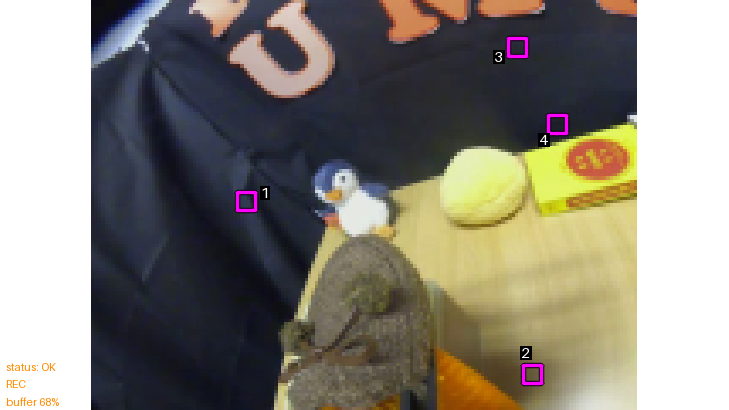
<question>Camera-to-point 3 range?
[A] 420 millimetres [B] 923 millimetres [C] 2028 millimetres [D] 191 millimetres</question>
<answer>A</answer>
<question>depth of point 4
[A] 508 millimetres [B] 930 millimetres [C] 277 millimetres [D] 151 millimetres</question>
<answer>A</answer>
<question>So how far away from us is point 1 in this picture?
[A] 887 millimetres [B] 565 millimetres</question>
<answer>A</answer>
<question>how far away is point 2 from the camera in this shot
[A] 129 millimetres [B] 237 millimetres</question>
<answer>B</answer>
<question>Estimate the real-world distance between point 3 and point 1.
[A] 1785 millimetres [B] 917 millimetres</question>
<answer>B</answer>
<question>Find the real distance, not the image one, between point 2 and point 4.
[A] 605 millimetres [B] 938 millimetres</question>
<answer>A</answer>
